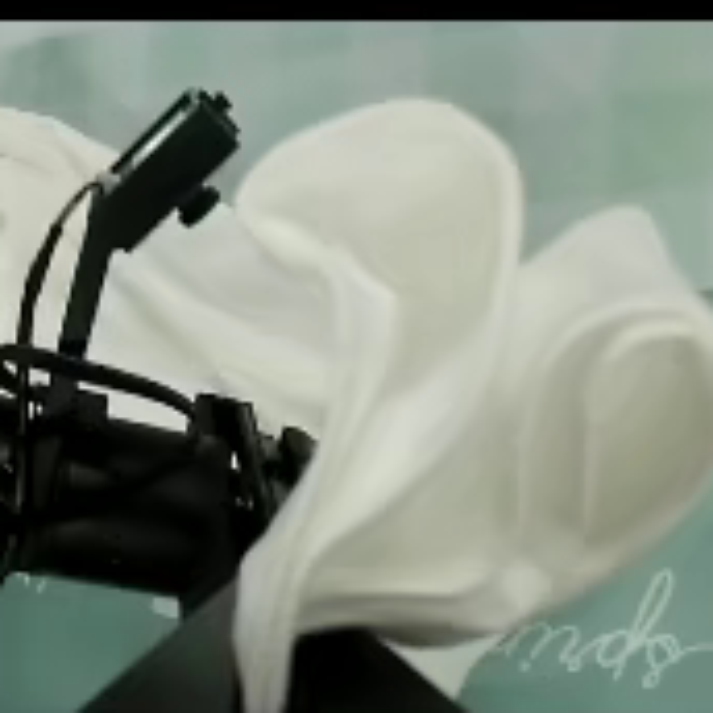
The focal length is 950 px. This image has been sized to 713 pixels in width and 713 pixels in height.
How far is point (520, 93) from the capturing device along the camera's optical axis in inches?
16.56

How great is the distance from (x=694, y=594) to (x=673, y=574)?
0.40 inches

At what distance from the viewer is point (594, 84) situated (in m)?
0.41

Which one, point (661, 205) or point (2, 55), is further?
point (2, 55)

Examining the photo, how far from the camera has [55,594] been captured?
1.638ft

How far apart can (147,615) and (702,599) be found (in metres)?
0.26

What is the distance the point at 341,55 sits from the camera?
457mm

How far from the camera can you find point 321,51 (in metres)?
0.46

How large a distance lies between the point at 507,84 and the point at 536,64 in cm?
1.4

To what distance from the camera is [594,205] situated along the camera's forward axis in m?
0.40

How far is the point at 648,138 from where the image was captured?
39.7 centimetres

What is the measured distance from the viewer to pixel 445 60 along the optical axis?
0.44m

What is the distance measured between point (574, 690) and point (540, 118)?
0.24m

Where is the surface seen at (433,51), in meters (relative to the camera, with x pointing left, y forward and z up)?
(-0.033, 0.439, 0.135)

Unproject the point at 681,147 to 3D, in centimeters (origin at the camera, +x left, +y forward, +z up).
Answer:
(-12.5, 39.2, 8.1)

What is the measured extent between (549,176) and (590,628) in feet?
0.61

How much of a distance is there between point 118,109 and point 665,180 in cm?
28.2

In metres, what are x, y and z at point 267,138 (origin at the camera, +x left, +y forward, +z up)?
(0.044, 0.469, 0.106)

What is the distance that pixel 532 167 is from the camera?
41.5cm

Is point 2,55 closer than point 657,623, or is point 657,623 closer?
point 657,623
